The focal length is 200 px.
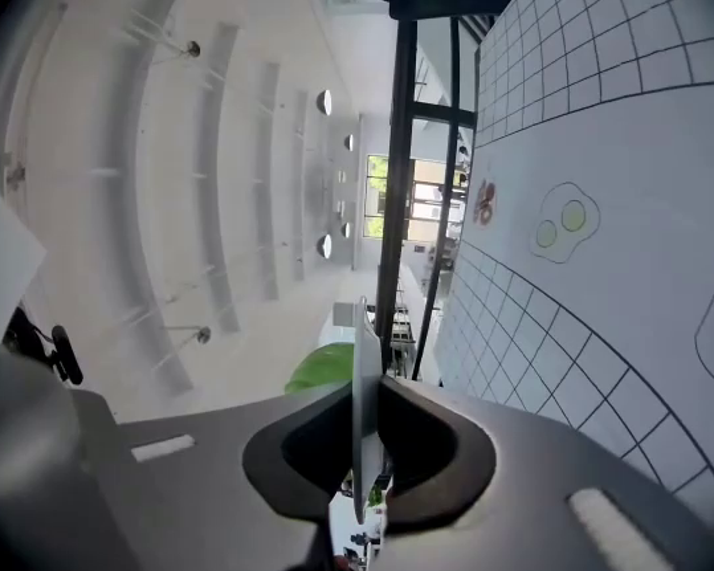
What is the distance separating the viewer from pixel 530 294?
0.290 metres

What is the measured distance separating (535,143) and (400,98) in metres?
0.553

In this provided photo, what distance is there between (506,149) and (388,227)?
1.572 feet

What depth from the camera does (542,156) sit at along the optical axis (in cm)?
23.4

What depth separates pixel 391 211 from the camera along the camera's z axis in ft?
2.373

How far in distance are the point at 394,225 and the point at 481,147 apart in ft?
1.335

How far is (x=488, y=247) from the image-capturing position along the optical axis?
1.474 ft

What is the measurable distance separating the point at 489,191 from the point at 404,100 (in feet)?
1.588

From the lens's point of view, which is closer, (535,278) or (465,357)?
(535,278)

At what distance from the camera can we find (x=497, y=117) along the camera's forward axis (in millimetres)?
350

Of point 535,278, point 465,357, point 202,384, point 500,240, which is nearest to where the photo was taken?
point 535,278

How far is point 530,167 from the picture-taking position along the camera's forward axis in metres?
0.271

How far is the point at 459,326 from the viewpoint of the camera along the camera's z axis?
60.0 cm

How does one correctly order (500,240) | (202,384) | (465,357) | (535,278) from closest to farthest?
(535,278) → (500,240) → (465,357) → (202,384)

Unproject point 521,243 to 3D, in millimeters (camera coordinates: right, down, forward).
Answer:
(328, -84, 320)

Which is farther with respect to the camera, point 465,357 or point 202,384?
point 202,384

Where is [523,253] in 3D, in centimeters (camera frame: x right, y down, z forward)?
(32.5, -6.0, 31.2)

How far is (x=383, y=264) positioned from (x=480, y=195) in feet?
1.447

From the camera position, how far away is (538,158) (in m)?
0.244

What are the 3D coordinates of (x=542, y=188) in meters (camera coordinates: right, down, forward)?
(0.329, -0.173, 0.248)

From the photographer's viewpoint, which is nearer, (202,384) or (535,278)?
(535,278)

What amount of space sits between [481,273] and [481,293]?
54 millimetres

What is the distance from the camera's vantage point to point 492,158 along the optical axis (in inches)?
16.00
